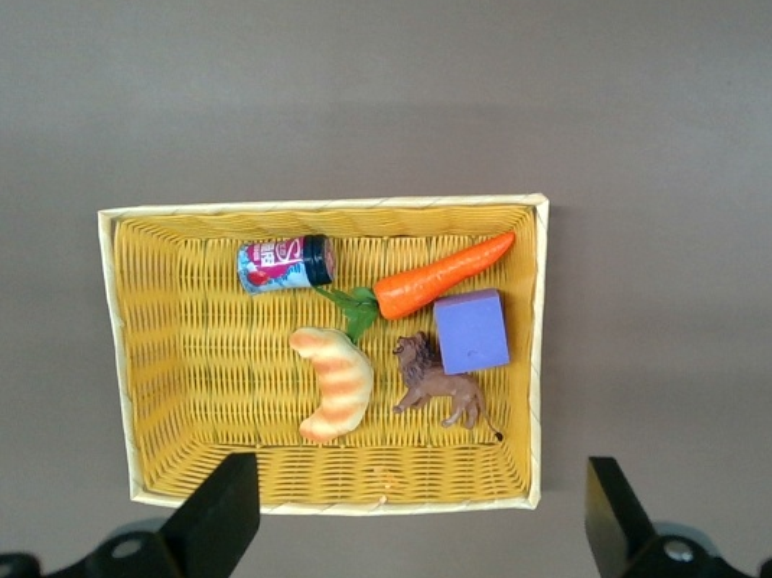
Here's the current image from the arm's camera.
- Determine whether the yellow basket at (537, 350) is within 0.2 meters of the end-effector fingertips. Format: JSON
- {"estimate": false}
